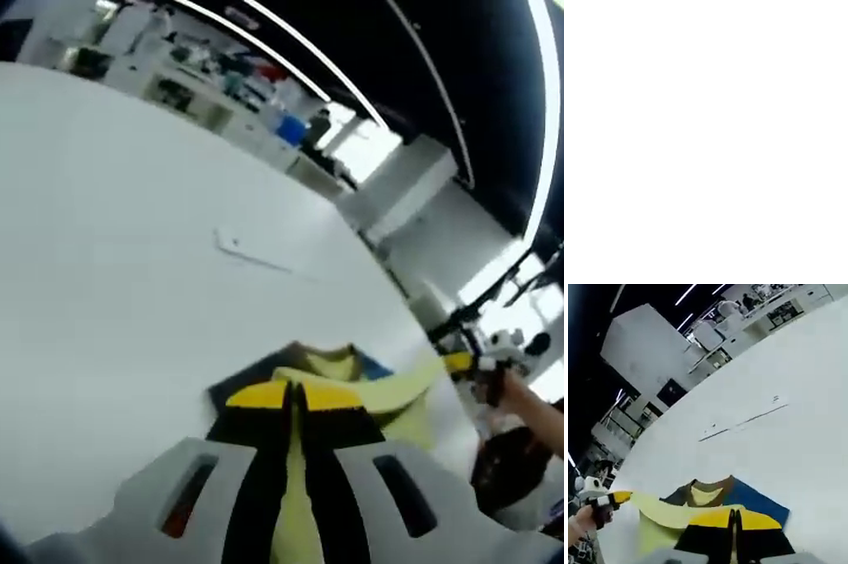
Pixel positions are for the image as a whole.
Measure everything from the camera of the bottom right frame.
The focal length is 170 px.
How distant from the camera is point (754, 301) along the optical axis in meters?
4.295

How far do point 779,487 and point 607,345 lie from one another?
3.621 m

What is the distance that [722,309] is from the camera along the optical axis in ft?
11.300

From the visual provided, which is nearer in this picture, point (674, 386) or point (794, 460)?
point (794, 460)

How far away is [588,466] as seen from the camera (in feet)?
15.685

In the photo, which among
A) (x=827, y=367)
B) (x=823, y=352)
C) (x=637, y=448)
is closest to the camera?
(x=827, y=367)

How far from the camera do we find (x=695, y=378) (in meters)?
2.964

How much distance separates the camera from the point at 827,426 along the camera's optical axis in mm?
200

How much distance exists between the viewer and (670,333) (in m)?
3.032

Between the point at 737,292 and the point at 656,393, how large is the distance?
4531 millimetres

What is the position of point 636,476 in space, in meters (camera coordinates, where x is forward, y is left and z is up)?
(0.831, 0.378, -0.270)

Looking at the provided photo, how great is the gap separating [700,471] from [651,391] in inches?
119.93

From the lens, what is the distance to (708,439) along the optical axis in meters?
0.463

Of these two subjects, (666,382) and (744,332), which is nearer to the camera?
(744,332)

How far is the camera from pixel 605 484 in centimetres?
410.1

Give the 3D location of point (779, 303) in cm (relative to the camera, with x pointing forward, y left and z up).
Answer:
(167.9, -84.5, 154.6)

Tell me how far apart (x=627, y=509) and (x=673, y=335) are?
10.581ft
